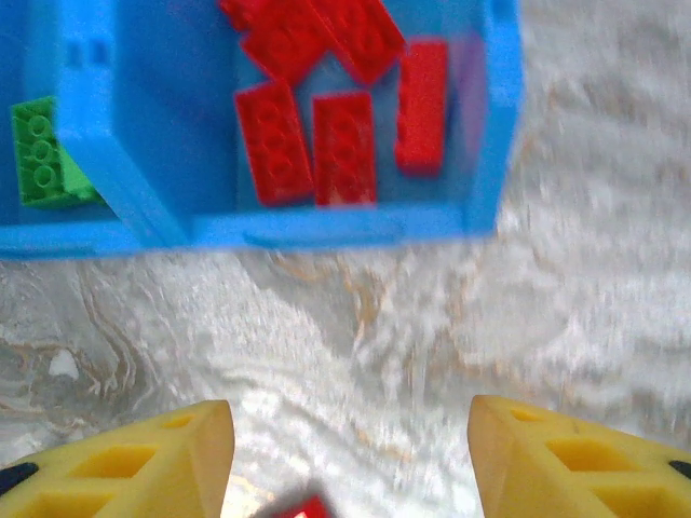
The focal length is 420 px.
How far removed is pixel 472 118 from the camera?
163mm

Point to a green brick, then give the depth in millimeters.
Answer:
(39, 151), 256 millimeters

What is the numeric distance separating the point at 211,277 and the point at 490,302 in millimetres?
165

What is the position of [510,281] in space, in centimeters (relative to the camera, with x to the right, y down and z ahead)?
(9.0, 1.2, 23.2)

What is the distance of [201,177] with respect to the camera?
21.1cm

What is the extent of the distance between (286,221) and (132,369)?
152 millimetres

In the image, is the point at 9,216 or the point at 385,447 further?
the point at 9,216

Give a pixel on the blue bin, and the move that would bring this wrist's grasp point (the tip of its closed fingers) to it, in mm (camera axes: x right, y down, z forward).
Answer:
[496, 108], offset (47, -84, 41)

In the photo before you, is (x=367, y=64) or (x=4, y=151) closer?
(x=367, y=64)

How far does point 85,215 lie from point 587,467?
292 mm

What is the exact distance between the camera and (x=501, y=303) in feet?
0.76

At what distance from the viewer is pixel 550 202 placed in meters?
0.23

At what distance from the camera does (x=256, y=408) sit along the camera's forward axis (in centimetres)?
24.8

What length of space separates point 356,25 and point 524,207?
0.437 ft

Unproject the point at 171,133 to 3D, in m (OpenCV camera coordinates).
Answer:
(-0.078, -0.056, 0.185)

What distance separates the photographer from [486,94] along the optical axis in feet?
0.45

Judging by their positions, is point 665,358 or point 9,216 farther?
point 9,216

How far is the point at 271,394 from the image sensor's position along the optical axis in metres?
0.25

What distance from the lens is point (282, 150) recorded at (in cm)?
22.9
